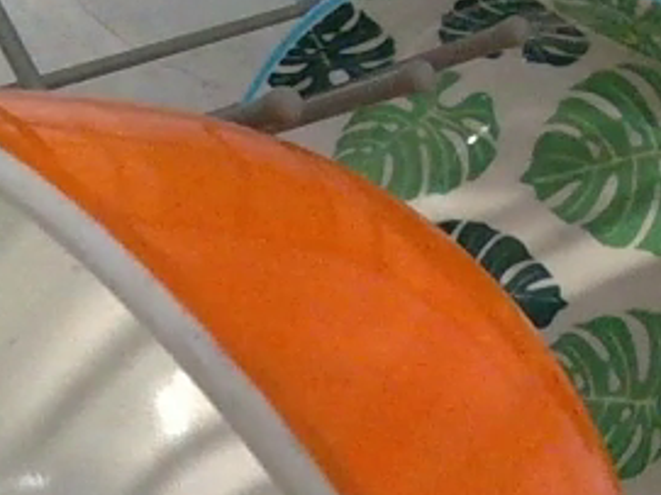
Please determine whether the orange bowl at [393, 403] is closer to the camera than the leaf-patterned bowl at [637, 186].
yes
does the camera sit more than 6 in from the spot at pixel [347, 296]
no
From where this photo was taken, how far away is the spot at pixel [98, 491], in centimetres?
approx. 14.4 cm
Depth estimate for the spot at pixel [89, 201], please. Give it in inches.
approx. 2.8 in
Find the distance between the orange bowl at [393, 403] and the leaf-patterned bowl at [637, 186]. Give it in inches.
approx. 5.5 in
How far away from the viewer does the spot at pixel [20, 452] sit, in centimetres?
approx. 14.2 cm
